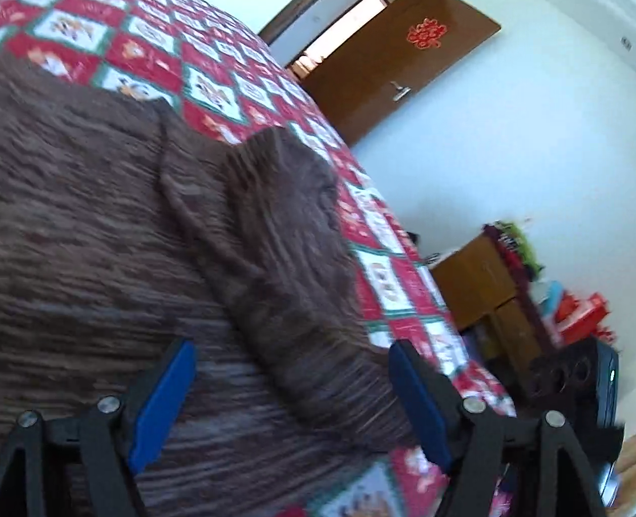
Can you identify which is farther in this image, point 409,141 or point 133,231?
point 409,141

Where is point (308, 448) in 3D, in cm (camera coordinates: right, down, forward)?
(-0.3, 9.9, 14.0)

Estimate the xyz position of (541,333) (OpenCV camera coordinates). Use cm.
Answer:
(98.5, 31.8, 106.6)

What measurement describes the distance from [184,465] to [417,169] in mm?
2220

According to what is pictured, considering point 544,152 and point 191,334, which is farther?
point 544,152

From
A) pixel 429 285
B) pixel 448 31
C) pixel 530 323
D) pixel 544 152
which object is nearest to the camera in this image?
pixel 429 285

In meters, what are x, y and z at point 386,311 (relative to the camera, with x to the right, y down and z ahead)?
(0.073, 0.055, 0.318)

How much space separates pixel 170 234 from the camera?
143mm

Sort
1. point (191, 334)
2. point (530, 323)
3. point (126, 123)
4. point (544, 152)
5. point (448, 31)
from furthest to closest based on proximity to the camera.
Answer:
point (448, 31), point (544, 152), point (530, 323), point (126, 123), point (191, 334)

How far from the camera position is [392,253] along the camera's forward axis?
1.457 feet

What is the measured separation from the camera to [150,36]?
27.6cm

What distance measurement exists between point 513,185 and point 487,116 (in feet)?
1.742

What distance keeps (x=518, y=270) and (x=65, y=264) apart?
4.677ft

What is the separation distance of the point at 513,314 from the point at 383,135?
1634mm

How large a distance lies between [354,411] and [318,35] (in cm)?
461.5

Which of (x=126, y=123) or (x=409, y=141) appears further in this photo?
(x=409, y=141)

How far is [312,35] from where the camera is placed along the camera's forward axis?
3.456m

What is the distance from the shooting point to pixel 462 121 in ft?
6.095

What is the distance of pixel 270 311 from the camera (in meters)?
0.140

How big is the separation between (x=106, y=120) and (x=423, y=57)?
251.2 centimetres

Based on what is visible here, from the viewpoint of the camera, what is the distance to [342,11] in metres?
3.253

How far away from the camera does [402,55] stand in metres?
2.042

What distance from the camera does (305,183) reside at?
0.675 feet
